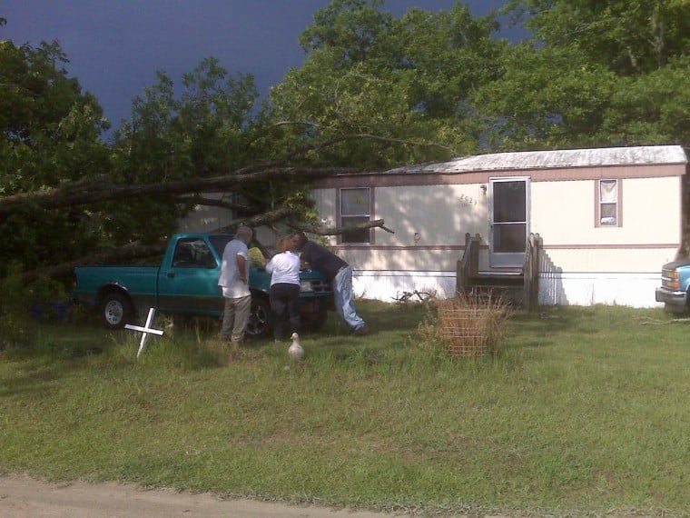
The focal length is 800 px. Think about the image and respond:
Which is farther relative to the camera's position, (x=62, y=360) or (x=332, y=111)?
(x=332, y=111)

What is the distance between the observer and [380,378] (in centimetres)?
860

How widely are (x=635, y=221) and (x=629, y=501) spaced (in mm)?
10949

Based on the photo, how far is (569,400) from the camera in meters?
7.68

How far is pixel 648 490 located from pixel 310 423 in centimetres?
293

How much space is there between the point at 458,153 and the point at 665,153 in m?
5.88

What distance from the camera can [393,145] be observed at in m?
18.8

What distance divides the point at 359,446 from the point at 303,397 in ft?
4.81

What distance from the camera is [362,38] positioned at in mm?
34156

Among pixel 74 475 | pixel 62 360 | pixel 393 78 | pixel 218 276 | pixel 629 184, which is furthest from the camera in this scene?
pixel 393 78

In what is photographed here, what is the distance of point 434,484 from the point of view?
224 inches

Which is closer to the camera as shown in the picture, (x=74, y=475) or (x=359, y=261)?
(x=74, y=475)

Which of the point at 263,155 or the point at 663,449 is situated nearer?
the point at 663,449

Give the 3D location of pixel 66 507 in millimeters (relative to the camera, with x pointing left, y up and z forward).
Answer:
(1911, -1705, 5520)

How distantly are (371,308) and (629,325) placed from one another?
16.4ft

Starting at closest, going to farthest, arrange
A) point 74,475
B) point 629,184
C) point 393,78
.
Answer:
point 74,475 < point 629,184 < point 393,78

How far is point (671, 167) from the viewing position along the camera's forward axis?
15.0 metres

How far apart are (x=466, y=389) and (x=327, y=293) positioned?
13.6ft

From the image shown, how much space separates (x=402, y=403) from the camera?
7695mm

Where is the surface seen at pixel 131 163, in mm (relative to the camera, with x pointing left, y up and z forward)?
(3842, 1721, 14445)

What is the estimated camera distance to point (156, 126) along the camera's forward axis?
1495cm

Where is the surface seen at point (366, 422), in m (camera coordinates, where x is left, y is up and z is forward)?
(-0.19, -1.45, 7.13)

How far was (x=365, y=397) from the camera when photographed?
7938 mm
